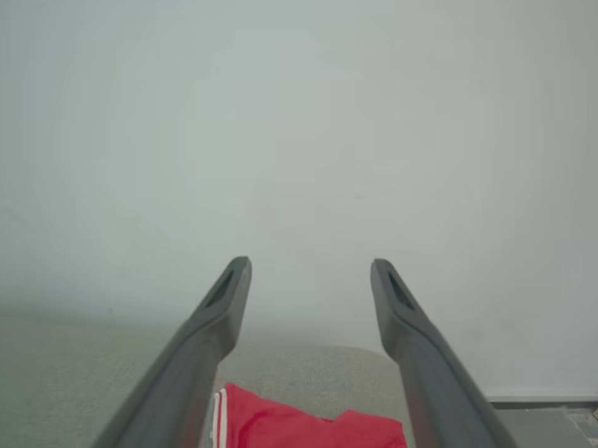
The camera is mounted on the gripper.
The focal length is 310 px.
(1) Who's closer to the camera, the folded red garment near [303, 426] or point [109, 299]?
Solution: The folded red garment near [303, 426].
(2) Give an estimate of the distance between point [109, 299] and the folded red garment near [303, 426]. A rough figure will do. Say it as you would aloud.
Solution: Forty-four centimetres.
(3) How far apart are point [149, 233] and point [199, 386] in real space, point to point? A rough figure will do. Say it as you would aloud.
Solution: Fifty-one centimetres.
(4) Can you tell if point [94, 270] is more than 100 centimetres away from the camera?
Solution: No.
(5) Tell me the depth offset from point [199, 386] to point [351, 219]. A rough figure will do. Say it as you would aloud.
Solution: Forty-six centimetres.
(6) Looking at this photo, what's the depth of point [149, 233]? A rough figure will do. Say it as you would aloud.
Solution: Fifty-two centimetres.
